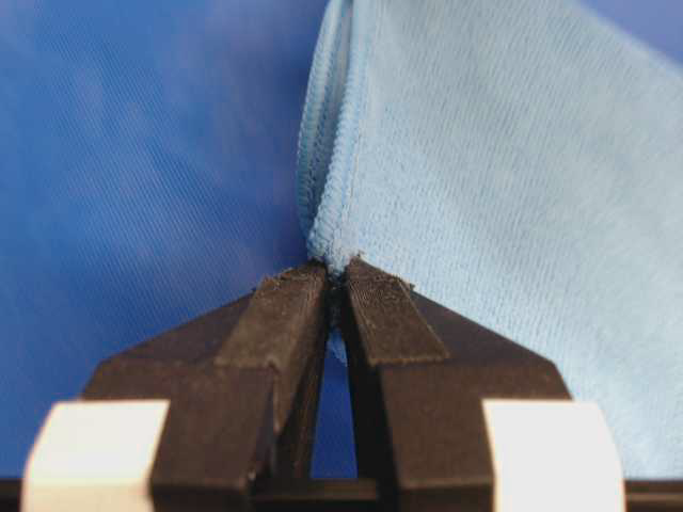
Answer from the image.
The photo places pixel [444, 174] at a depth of 199 mm.
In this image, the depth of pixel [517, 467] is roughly 73 mm.
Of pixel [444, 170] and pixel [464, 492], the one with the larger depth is pixel [444, 170].
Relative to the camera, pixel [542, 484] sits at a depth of 71 mm.
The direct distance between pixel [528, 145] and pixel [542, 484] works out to 147 mm.
